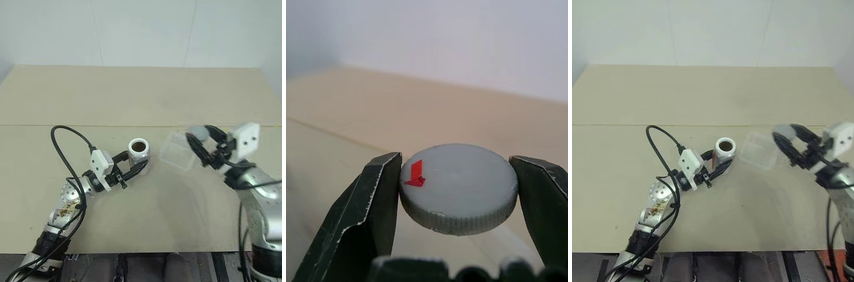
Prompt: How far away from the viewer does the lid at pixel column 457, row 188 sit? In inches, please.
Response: Approximately 3.3 inches.

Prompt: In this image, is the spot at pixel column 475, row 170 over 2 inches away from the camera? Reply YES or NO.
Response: YES.

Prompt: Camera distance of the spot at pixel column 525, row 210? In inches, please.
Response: Approximately 3.3 inches.

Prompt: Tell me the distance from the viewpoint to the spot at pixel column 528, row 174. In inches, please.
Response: Approximately 3.3 inches.

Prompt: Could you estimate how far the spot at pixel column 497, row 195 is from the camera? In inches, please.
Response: Approximately 3.1 inches.

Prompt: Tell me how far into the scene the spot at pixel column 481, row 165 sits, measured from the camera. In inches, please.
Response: Approximately 3.8 inches.

